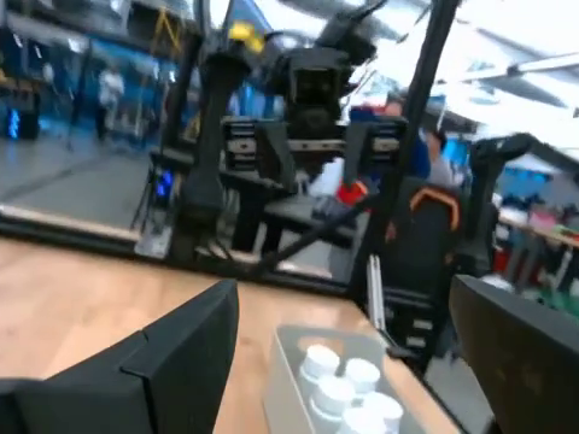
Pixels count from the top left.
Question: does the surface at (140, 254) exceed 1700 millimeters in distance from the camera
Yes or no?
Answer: No

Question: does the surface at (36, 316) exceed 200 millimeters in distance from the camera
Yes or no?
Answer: Yes

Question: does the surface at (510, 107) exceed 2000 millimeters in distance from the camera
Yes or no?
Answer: Yes

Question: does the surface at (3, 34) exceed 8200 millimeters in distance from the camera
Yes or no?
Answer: No

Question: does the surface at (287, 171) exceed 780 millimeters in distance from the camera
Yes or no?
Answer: No

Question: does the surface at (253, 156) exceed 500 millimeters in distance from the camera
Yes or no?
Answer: No

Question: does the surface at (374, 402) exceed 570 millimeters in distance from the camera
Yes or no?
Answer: No

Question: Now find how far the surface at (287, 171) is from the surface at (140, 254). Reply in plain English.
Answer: In the real scene, the surface at (140, 254) and the surface at (287, 171) are separated by 451 millimeters, point to point.

